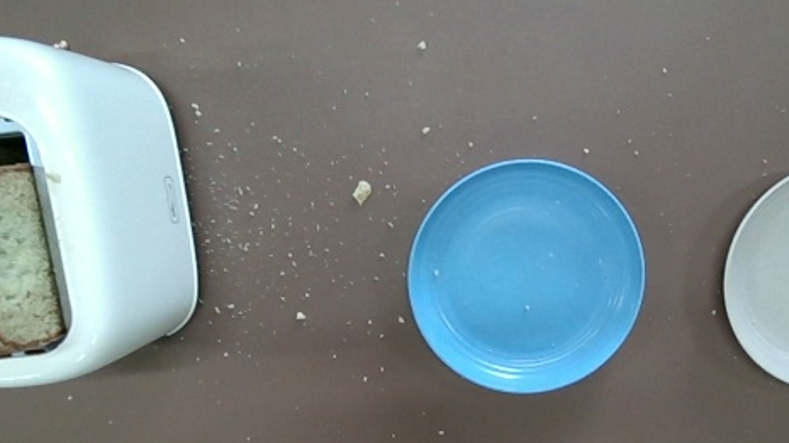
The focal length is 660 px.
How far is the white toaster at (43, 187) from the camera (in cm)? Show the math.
Physical size ≈ 21.3 cm
Edge pixels: (17, 40), (78, 376)
Size in the image = sqrt((78 - 17)^2 + (376 - 40)^2) = 341 px
Distance from the camera = focal length * physical size / size in the image = 660 * 21.3 / 341 = 41.2 cm
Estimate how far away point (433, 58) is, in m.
0.546
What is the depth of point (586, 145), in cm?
55.5
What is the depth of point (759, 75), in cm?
54.5
